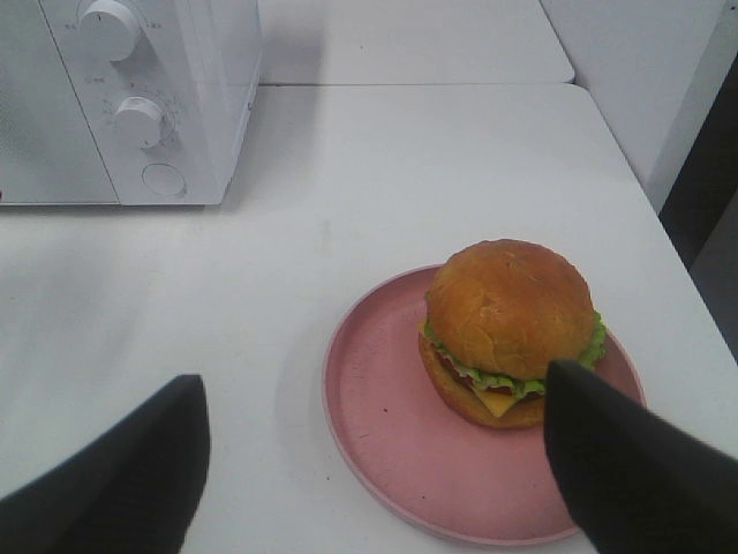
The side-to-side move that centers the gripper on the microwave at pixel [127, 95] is 18.0 centimetres left.
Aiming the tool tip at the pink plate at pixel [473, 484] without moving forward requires 6.3 centimetres right and 18.1 centimetres down.
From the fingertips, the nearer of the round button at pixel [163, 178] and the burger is the burger.
